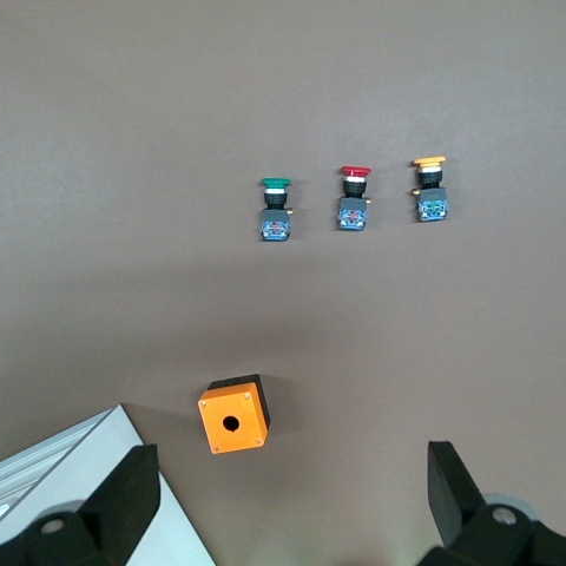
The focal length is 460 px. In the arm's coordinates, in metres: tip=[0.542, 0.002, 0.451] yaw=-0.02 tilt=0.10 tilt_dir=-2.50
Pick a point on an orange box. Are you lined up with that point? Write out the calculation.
Orange box: at (232, 407)
Going straight down, the gripper lands at: (337, 270)
Offset right in the picture ≈ -0.133 m
Offset up in the picture ≈ -0.168 m
Picture right, in the arm's axes = (cos(yaw), sin(yaw)) = (cos(-0.02), sin(-0.02)) = (1.000, -0.020)
Picture up, in the arm's axes = (-sin(yaw), cos(yaw)) = (0.020, 1.000)
Move = offset right * picture right + offset up * picture up = -0.133 * (1.000, -0.020) + (-0.168) * (0.020, 1.000) = (-0.136, -0.165) m
Target = tip + move = (0.542, 0.002) + (-0.136, -0.165) = (0.406, -0.163) m
Length of the move = sqrt((-0.136)^2 + (-0.165)^2) = 0.214 m
Lined up (within 0.02 m)? 0.214 >= 0.02, so no
